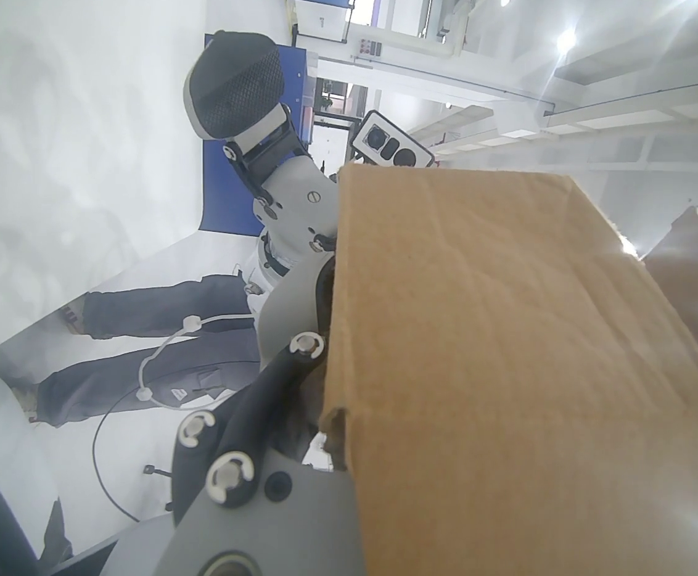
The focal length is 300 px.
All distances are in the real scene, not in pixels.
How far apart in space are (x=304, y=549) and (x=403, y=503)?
0.020 metres

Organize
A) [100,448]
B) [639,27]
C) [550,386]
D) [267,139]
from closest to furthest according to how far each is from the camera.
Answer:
1. [550,386]
2. [267,139]
3. [100,448]
4. [639,27]

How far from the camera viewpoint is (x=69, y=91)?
23.0 cm

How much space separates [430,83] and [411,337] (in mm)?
6354

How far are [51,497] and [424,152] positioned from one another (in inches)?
38.15

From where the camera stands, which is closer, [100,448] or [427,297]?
[427,297]

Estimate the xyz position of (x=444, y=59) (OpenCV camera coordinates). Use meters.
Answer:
(1.671, -4.002, 4.961)

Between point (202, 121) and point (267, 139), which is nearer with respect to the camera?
point (202, 121)

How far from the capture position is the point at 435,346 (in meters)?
0.068

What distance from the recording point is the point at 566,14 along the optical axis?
3725 millimetres

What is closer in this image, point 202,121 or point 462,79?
point 202,121

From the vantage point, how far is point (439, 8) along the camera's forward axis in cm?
519.8

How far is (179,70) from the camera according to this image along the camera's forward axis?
0.423 metres

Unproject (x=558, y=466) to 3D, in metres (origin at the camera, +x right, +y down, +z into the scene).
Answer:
(0.040, 0.034, 0.054)

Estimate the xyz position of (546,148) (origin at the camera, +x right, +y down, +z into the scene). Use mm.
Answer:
(3548, -2499, 5153)

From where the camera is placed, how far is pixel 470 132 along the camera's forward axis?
6048mm

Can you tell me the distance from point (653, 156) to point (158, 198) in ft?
18.464

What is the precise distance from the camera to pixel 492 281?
0.257 feet

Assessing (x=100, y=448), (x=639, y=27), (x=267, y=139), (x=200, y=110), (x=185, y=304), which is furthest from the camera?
(x=639, y=27)

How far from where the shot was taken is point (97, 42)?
0.251 metres

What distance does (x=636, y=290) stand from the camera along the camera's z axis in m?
0.077

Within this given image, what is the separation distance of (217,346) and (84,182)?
2.403 ft

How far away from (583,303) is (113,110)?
1.394ft
